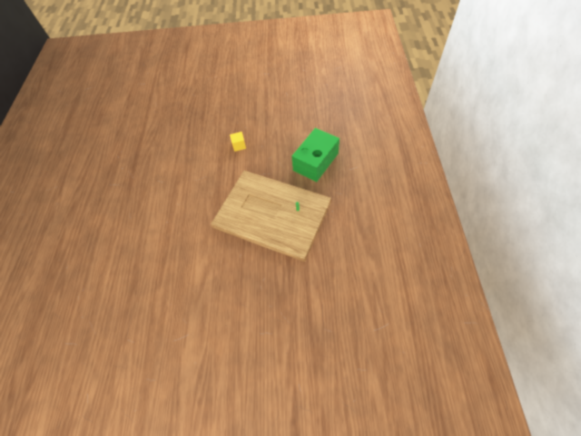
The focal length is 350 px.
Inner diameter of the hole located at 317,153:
2 centimetres
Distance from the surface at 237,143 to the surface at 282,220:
24 centimetres
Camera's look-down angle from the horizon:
59°
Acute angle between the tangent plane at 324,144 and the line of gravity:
90°
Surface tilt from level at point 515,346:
90°
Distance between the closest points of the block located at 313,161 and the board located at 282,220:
4 centimetres
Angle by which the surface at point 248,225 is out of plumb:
90°
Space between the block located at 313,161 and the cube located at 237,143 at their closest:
14 centimetres
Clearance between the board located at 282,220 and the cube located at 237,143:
8 centimetres
